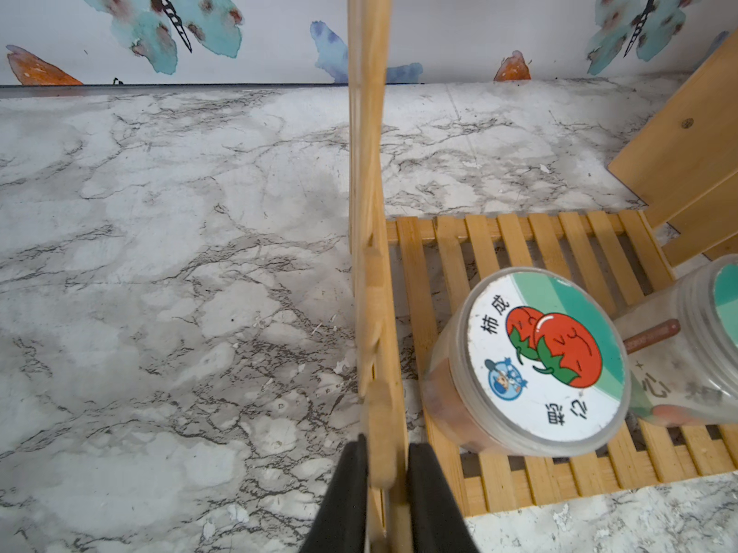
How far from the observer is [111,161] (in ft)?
1.002

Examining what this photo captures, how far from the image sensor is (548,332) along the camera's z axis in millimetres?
133

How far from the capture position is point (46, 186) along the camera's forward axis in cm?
29.0

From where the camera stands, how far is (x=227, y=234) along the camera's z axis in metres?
0.279

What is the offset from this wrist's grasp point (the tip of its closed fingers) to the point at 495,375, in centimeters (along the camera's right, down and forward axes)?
(4.6, -1.4, 2.8)

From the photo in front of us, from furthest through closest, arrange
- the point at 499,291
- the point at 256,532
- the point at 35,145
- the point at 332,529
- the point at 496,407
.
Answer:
the point at 35,145, the point at 256,532, the point at 499,291, the point at 496,407, the point at 332,529

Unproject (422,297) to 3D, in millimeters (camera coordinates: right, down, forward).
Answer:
(43, 16, 241)

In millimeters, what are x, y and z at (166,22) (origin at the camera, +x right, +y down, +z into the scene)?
(-201, -237, 327)

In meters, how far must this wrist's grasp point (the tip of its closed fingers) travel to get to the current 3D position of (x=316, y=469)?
0.139

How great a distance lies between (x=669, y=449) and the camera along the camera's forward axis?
195 mm

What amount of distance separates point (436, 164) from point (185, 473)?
322mm

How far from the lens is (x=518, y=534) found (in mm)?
196

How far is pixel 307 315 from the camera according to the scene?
0.252 metres

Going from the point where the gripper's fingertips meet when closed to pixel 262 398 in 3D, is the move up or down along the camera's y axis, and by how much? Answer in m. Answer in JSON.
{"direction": "down", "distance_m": 0.030}

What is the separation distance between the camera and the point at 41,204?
0.924ft

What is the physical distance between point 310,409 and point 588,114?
45.0 cm

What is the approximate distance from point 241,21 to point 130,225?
225 millimetres

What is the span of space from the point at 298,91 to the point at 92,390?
0.325m

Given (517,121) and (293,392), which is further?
(517,121)

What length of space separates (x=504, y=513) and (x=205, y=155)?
0.378 metres

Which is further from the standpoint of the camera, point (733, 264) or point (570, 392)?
point (733, 264)

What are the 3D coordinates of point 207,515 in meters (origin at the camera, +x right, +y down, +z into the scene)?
(-0.100, 0.139, 0.196)

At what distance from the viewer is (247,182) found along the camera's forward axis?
0.997ft

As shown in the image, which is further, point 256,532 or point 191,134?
point 191,134

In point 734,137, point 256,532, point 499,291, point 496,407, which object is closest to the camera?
point 496,407

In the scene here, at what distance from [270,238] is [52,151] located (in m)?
0.221

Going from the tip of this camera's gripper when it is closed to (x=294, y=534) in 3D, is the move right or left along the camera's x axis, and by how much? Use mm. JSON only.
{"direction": "left", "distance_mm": 51}
